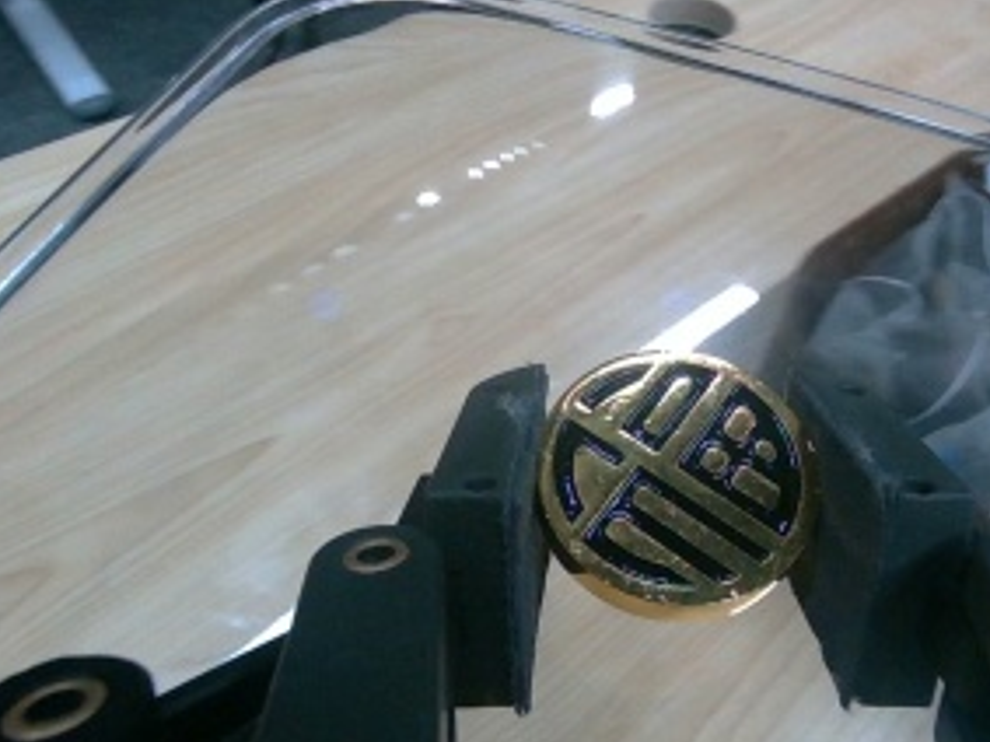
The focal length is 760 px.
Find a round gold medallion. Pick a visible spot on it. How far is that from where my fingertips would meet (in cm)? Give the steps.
Where the fingertips would meet: pixel (659, 457), depth ~ 11.4 cm
Round gold medallion: pixel (673, 460), depth ~ 9.2 cm
Ahead = object depth - fingertip depth = 9.2 - 11.4 = -2.2 cm
Right of the fingertips ~ 0.0 cm
Down from the fingertips ~ -0.1 cm
Distance = sqrt(ahead**2 + right**2 + down**2) = sqrt((-2.2)**2 + 0.0**2 + (-0.1)**2) = 2.2 cm
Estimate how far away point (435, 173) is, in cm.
33.7
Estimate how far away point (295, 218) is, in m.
0.315
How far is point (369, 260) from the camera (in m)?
0.304
